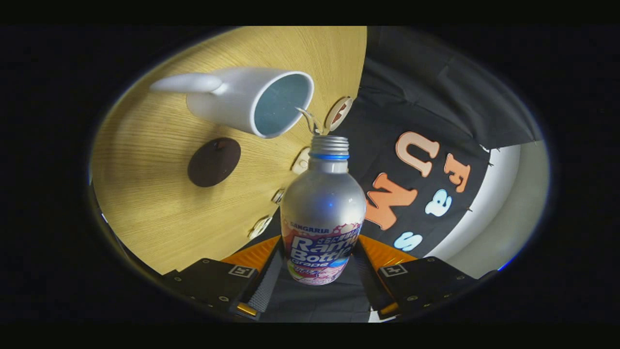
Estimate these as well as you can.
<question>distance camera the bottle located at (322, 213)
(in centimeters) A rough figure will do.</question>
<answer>Roughly 10 centimeters from the viewpoint.</answer>
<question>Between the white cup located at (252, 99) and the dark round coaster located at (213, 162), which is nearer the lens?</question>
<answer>The white cup is closer.</answer>
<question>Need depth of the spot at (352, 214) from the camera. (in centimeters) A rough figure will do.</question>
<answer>About 10 centimeters.</answer>
